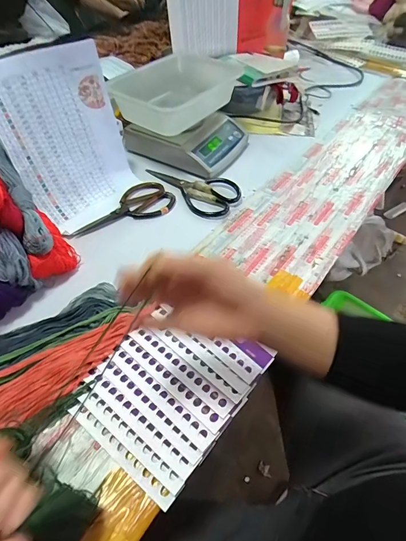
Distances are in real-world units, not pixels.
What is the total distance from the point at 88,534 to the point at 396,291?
4.474 feet

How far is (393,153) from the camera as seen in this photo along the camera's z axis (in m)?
0.805

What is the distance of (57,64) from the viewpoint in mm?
538

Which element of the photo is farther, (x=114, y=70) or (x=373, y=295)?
(x=373, y=295)

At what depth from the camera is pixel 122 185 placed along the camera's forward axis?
69.6cm

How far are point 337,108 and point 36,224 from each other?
87.9 cm

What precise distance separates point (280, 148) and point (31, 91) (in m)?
0.560

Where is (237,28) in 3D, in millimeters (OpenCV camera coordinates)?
(99, -704, 966)

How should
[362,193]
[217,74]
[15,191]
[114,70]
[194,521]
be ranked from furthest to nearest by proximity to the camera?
1. [114,70]
2. [217,74]
3. [362,193]
4. [15,191]
5. [194,521]

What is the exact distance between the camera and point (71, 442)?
385 mm

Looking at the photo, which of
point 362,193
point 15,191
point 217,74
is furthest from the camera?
point 217,74

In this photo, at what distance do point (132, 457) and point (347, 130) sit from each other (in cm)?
90.3

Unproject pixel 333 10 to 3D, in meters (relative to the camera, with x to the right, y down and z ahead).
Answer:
(0.509, -1.017, 1.297)

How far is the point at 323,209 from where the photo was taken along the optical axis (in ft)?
2.173

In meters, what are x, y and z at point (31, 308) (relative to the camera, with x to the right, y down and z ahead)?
(-0.260, 0.058, 0.504)

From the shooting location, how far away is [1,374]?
1.387 ft

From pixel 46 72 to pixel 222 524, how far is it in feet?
2.366

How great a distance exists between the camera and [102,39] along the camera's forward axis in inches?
41.63

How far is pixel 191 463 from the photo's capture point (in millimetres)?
364

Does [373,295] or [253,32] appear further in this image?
[373,295]

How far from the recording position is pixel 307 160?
0.787m

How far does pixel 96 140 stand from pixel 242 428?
0.874 metres

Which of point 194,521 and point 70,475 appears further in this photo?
point 194,521
